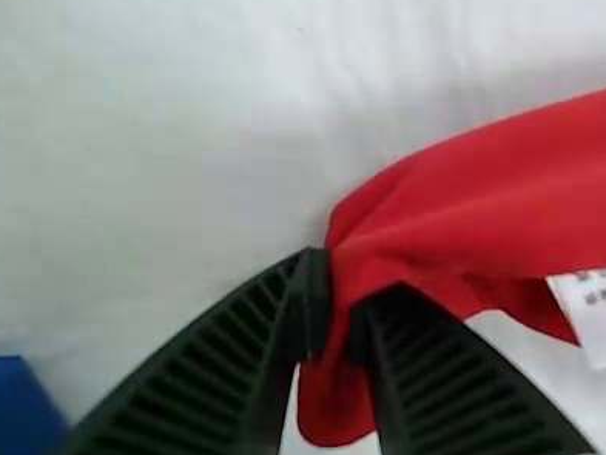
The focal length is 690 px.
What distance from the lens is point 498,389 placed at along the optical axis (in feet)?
0.31

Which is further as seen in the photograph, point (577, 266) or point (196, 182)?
point (196, 182)

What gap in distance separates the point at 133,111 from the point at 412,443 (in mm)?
90

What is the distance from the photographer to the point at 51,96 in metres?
0.15

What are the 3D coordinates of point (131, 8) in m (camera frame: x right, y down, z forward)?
(-0.033, -0.043, 0.137)

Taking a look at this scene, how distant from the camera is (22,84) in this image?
14.7cm

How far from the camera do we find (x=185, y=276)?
156 mm

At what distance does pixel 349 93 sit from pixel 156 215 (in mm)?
50

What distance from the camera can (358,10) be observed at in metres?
0.13

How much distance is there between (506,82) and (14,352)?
0.415ft

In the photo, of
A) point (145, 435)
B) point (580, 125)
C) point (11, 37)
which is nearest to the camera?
point (145, 435)

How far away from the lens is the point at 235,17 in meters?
0.13

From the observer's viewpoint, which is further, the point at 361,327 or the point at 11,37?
the point at 11,37

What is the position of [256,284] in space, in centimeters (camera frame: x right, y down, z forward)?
(-0.8, 1.0, 12.6)

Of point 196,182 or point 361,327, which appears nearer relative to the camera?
point 361,327

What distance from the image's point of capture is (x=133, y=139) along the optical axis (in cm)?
14.7

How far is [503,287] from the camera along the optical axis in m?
0.14

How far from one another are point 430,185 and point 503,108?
0.02 metres

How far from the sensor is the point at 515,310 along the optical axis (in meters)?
0.14

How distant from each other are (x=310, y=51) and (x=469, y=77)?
3.1cm

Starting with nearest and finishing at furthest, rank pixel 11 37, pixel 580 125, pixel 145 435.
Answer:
pixel 145 435
pixel 580 125
pixel 11 37

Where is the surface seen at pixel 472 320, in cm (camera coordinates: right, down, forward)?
(3.5, 1.9, 14.4)

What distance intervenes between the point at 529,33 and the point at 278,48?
0.05 meters
